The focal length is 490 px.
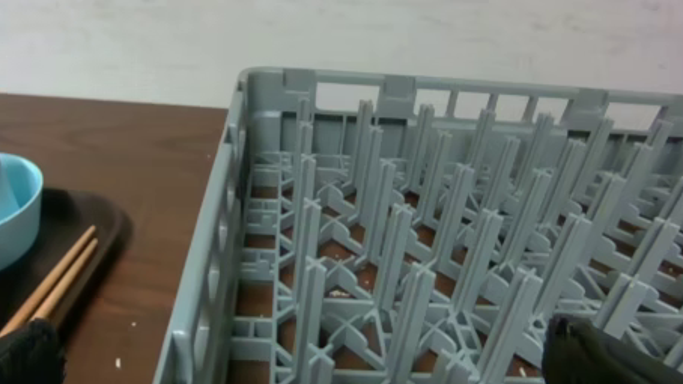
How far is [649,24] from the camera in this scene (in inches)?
21.89

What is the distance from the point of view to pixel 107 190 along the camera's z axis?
41.0 centimetres

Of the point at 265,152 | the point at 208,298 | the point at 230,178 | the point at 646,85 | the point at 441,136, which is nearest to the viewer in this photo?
the point at 208,298

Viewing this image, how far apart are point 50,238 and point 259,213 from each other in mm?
157

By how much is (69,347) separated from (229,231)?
0.118 m

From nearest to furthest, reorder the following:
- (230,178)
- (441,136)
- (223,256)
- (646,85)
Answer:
(223,256), (230,178), (441,136), (646,85)

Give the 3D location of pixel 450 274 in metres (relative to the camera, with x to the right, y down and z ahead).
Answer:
(0.077, 0.059, 0.363)

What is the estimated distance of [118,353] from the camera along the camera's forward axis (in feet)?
0.902

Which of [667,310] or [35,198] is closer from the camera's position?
[35,198]

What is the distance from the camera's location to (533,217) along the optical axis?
0.353m

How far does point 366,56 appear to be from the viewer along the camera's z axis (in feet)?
1.823

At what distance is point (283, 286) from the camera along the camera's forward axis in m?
0.318

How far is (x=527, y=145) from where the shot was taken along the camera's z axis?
43.3cm

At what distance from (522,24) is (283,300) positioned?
1.366 feet

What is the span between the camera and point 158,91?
562mm

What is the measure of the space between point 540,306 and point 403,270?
0.090 m

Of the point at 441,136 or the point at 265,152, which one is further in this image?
the point at 265,152

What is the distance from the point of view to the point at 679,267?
1.362ft

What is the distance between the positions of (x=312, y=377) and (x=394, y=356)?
0.084m

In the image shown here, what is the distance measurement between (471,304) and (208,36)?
399mm

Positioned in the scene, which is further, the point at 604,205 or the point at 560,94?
the point at 560,94

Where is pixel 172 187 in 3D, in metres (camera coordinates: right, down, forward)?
(-0.153, -0.004, 0.427)

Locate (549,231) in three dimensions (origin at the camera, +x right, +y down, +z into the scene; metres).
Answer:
(0.162, 0.030, 0.401)
